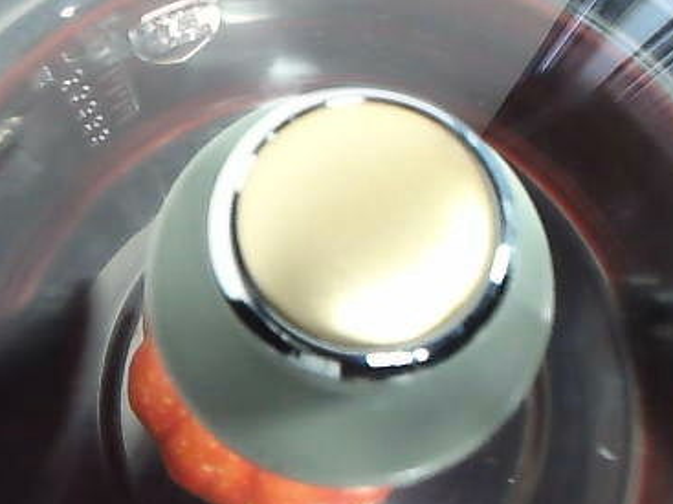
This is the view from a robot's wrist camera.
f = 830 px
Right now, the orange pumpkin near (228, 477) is 3.0 inches from the gripper tips.
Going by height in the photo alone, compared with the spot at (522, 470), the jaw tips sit higher.
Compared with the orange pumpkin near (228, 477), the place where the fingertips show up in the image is higher.
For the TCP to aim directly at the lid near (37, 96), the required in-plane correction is 3.1 inches left and 0.4 inches up.
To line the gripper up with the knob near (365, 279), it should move 0.0 inches right and 0.4 inches up.
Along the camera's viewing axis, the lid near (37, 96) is 7.9 inches out.
